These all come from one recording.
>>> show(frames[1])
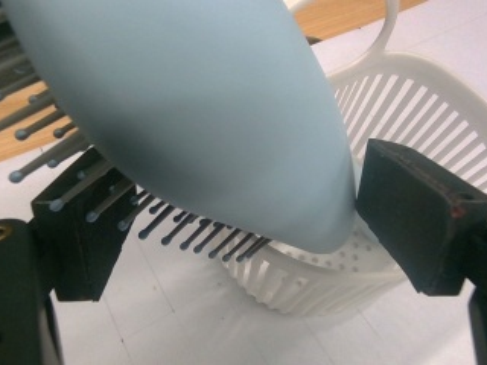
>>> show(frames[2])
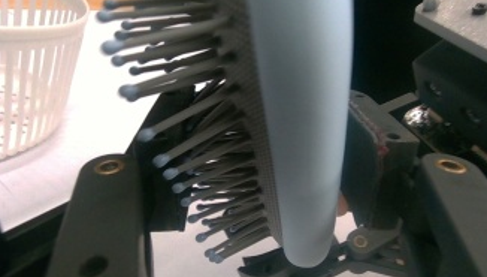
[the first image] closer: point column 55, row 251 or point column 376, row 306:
point column 55, row 251
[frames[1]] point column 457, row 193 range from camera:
8 cm
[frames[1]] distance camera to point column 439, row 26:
36 cm
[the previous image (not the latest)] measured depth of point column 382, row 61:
17 cm
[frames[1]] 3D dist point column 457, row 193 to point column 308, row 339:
14 cm
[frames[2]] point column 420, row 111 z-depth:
15 cm
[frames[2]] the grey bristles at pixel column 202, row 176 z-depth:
9 cm
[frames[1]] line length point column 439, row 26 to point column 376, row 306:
32 cm
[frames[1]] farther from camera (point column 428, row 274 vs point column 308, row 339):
point column 308, row 339
